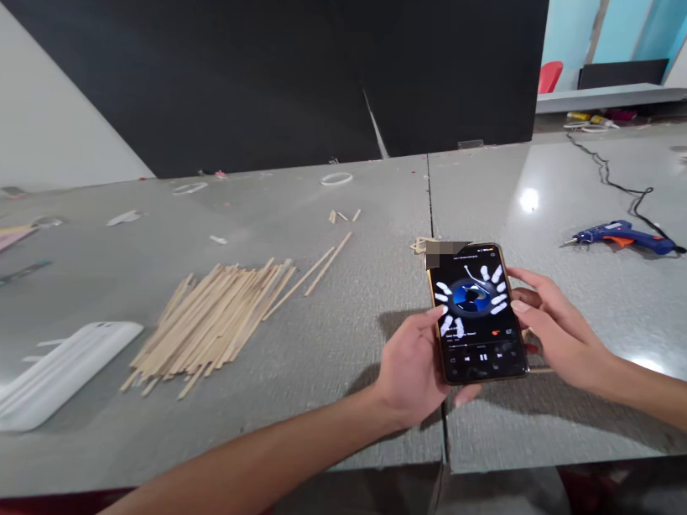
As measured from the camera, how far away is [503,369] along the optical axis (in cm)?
21.5

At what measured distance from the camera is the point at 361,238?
0.547 m

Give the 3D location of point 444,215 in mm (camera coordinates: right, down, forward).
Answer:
(195, -112, 522)

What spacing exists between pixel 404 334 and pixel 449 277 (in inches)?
3.18

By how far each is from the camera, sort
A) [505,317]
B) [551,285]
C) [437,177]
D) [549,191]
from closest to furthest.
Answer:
[551,285], [505,317], [549,191], [437,177]

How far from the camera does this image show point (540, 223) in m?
0.412

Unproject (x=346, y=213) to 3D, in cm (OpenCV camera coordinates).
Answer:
(0.8, -12.7, 63.8)

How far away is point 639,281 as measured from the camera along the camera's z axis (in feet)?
0.853

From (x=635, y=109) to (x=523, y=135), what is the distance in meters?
0.524

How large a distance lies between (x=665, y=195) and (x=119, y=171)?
1.583 meters

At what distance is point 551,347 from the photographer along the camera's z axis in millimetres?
177

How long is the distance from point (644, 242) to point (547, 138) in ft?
2.104

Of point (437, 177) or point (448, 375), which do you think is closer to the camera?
point (448, 375)

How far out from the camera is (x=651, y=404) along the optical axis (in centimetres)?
14.5

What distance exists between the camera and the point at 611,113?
68.6cm

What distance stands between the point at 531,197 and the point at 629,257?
0.257 m

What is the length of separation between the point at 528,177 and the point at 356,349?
606 millimetres

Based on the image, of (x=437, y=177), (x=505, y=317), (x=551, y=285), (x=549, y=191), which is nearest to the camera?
(x=551, y=285)

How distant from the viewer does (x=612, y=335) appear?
231mm

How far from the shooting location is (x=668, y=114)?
58.0 cm

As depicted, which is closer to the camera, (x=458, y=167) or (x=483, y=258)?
(x=483, y=258)

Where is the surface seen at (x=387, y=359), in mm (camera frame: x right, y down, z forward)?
(34, 108, 225)

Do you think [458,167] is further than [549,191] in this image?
Yes
